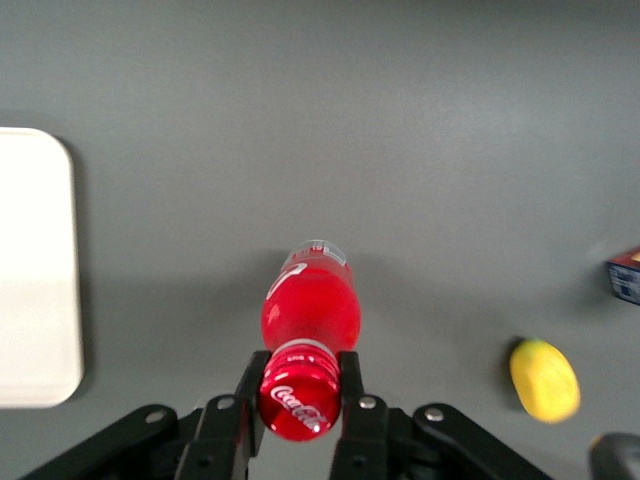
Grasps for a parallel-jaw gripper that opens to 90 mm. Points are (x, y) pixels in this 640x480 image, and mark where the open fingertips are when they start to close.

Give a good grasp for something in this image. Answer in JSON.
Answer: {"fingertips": [[522, 412], [551, 337]]}

